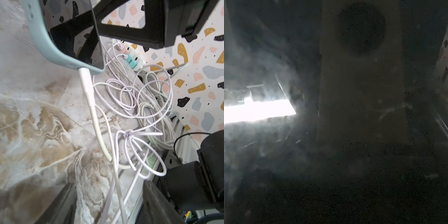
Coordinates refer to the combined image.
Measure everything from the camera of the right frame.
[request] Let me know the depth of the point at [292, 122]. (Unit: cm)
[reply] I'd say 7.4 cm.
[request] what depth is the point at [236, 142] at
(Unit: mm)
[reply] 76 mm from the camera.
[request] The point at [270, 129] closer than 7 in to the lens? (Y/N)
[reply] Y
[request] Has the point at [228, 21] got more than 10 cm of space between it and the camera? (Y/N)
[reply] N
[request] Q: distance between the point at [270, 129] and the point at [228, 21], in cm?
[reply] Just about 2.5 cm.
